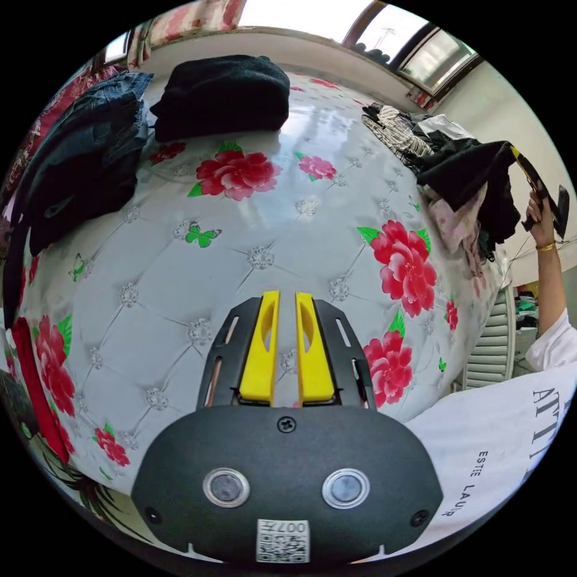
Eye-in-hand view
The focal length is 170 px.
Q: how far away is the spot at (200, 274) from the camera in this shot
Report lengths in centimeters.
A: approx. 22.0 cm
Q: how far away is the spot at (419, 189) from the camera in this shot
Report lengths in centimeters.
A: approx. 43.4 cm
Q: how far away is the spot at (321, 236) from the camera in this shot
Report lengths in centimeters.
A: approx. 27.9 cm
Q: how far away is the spot at (356, 434) from the camera in this shot
Report lengths in centimeters.
A: approx. 4.2 cm
Q: how far away is the spot at (223, 247) from the camera in this shot
Report lengths in centimeters.
A: approx. 23.5 cm
